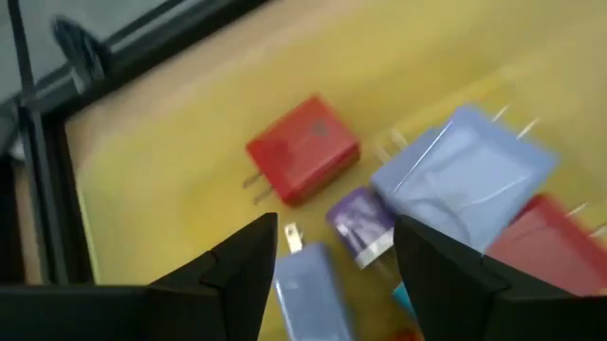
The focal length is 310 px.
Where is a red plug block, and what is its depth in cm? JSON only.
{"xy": [303, 162], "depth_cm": 17.6}
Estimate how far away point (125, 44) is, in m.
0.258
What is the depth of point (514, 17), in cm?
20.3
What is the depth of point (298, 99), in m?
0.220
